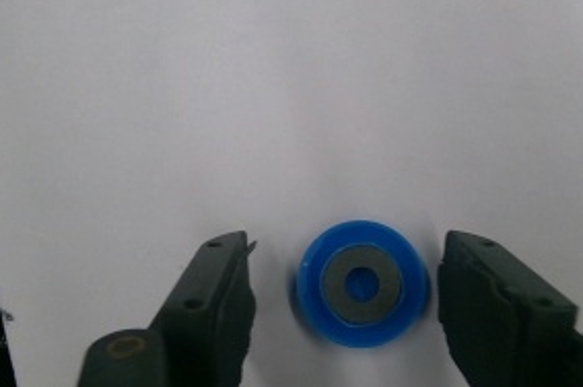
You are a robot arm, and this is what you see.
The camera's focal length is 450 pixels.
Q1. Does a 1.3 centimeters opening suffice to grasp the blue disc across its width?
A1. No

